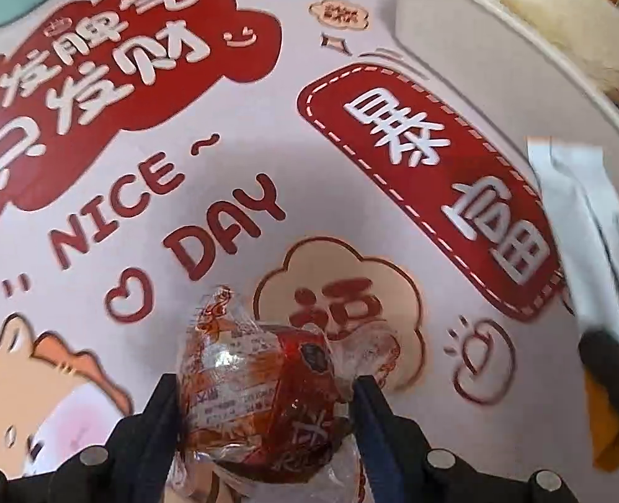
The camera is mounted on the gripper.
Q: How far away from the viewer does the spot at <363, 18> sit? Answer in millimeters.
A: Looks like 287 millimeters.
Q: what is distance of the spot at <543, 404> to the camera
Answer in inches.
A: I'd say 6.7 inches.
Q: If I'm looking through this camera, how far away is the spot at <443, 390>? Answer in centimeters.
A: Estimated at 17.3 centimeters.
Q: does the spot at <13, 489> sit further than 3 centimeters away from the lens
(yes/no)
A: yes
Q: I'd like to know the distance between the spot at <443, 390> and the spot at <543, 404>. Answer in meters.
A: ~0.066 meters
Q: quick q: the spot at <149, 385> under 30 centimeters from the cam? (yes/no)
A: yes
